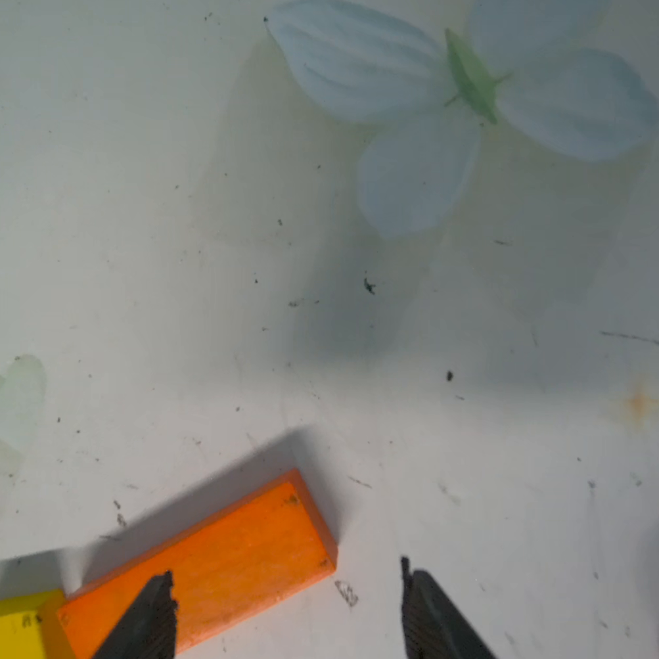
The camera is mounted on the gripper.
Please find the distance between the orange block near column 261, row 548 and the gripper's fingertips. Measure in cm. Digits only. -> 3.9
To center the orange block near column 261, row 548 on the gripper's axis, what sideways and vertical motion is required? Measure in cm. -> left 0.5 and down 2.4
